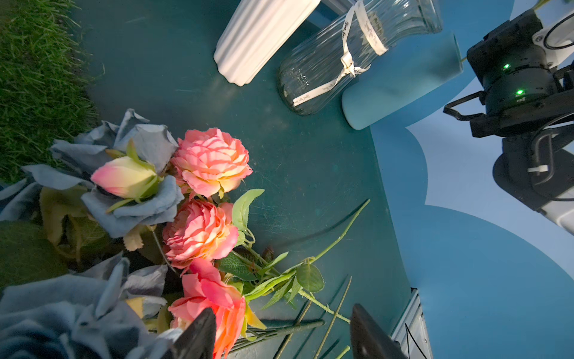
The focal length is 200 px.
depth of the white ribbon near (347, 60)	0.260 m
pixel (148, 40) depth estimate	0.218 m
measured distance pixel (148, 40) to the white ribbon near (347, 60)	0.233 m
farther from lens, pixel (197, 73) or pixel (177, 304)	pixel (197, 73)
camera range gap pixel (494, 89) over pixel (175, 346)	0.192 m
3D distance between pixel (175, 346) and pixel (197, 73)	0.273 m
camera range to pixel (146, 318)	0.148 m
Distance (pixel (146, 318), pixel (177, 304))	0.023 m
